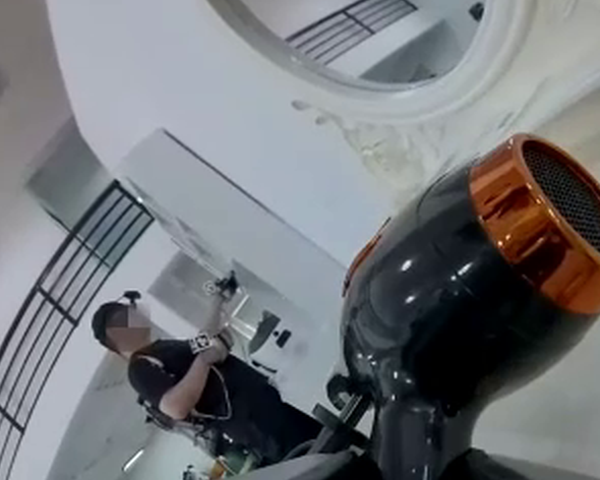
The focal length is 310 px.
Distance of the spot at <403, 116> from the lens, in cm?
I'd say 47.3 centimetres.
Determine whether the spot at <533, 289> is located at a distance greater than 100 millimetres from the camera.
No
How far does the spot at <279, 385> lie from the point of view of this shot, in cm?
Estimated at 138.4 centimetres.
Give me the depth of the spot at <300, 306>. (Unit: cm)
The camera is 123.8 centimetres from the spot at <300, 306>.
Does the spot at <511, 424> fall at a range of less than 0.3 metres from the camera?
Yes
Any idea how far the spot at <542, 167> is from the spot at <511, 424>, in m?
I'd say 0.165 metres.
